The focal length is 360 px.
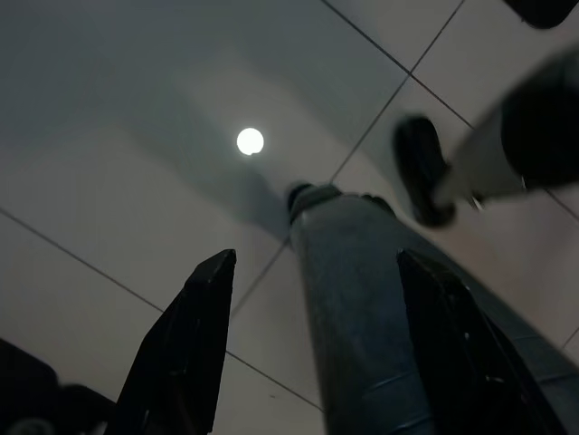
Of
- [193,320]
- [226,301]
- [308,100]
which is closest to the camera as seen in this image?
[193,320]

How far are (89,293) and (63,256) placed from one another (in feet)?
0.24

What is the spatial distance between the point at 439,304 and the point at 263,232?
529mm

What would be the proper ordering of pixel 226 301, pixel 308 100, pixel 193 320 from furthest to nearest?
pixel 308 100
pixel 226 301
pixel 193 320

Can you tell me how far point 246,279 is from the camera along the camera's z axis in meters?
0.62

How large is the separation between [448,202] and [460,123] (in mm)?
141

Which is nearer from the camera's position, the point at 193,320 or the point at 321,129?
the point at 193,320

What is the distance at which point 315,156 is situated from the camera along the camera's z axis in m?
0.59

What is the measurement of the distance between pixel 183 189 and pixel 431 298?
53.9cm

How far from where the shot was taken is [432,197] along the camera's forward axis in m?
0.58

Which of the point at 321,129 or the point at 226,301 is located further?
the point at 321,129

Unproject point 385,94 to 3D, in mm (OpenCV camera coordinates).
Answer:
(156, -200, 586)

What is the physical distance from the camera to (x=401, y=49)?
57.1 cm

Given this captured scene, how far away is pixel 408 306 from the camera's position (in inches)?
4.07

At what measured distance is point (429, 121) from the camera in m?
0.59

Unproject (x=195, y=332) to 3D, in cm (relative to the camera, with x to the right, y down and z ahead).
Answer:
(-2.0, 2.4, 7.7)

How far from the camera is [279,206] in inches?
23.68

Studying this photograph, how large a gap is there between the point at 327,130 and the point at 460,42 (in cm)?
25.1

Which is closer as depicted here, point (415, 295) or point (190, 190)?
point (415, 295)

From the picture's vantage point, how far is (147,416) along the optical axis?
0.06 metres

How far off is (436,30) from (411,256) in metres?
0.59

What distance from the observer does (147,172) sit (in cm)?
57.3

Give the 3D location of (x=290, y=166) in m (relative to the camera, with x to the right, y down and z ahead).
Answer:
(0.002, -0.084, 0.592)
